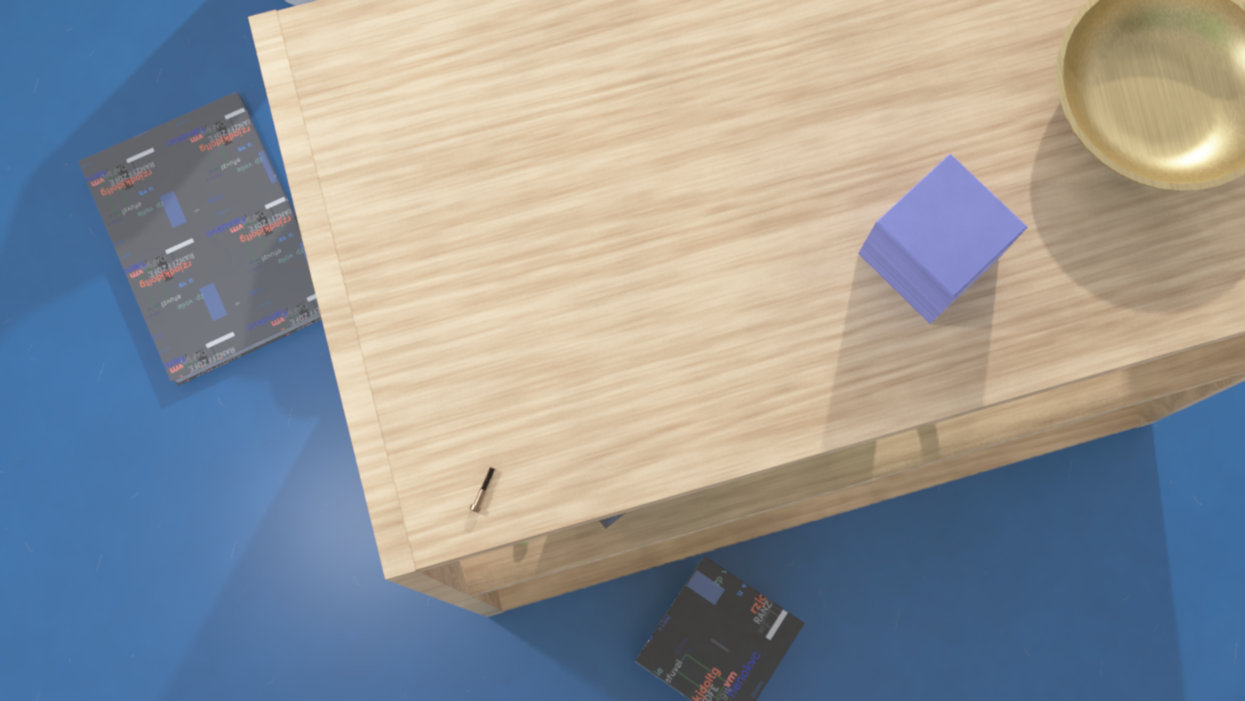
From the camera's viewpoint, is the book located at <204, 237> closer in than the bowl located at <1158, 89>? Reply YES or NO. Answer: NO
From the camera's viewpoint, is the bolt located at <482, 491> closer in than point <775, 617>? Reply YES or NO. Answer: YES
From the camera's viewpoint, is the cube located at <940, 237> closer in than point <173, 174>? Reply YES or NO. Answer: YES
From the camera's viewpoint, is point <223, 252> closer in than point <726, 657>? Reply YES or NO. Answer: NO
